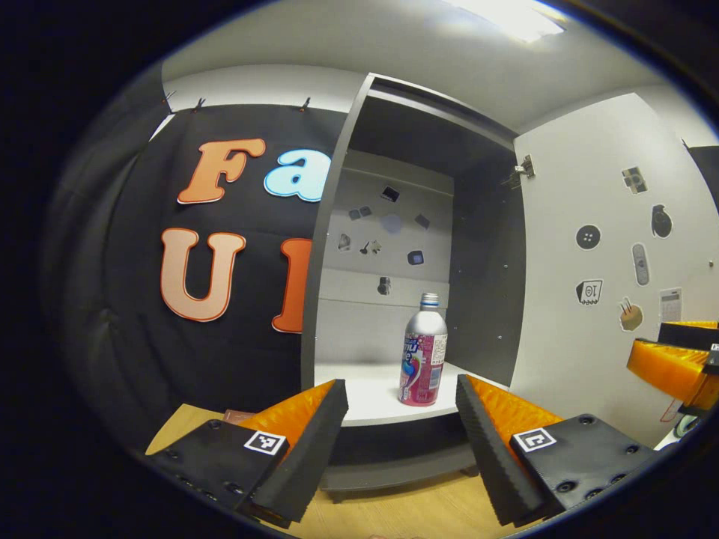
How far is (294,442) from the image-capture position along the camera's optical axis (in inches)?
2.94

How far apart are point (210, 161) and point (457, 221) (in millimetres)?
862

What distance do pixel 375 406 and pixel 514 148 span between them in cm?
62.6

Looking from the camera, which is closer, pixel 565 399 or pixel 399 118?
pixel 565 399

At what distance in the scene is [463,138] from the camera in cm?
40.3

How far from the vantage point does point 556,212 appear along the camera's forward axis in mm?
285

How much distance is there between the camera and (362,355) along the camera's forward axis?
0.548 meters

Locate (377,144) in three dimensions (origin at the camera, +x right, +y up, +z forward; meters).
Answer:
(0.032, 0.359, 0.527)

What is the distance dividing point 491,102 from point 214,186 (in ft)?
5.275

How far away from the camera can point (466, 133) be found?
14.79 inches

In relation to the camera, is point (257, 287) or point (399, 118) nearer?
point (399, 118)

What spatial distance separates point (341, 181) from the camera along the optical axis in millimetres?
582

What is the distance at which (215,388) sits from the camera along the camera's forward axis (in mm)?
584

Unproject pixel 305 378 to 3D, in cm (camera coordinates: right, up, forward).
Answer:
(-6.4, -13.6, 23.8)

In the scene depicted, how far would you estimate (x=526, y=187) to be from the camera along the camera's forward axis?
0.355 meters

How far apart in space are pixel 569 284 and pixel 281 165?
845 millimetres

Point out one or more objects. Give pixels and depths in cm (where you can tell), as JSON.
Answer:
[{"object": "bottle", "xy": [423, 352], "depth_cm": 31.3}, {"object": "cabinet door", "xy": [617, 284]}, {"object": "wooden table", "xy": [408, 510]}, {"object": "open cabinet", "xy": [340, 247], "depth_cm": 56.9}, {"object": "white shelf", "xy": [371, 397], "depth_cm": 33.3}]

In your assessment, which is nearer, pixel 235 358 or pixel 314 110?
pixel 235 358
